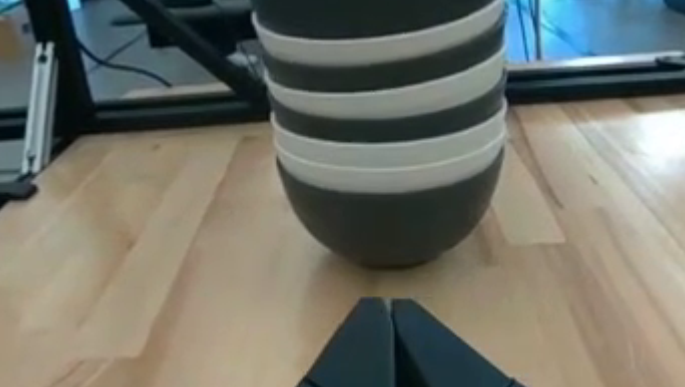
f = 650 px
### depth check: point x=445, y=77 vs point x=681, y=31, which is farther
point x=681, y=31

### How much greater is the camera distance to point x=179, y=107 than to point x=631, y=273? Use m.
~0.348 meters

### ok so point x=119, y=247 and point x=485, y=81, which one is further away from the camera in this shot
point x=119, y=247

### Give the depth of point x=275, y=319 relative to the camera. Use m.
~0.401 meters

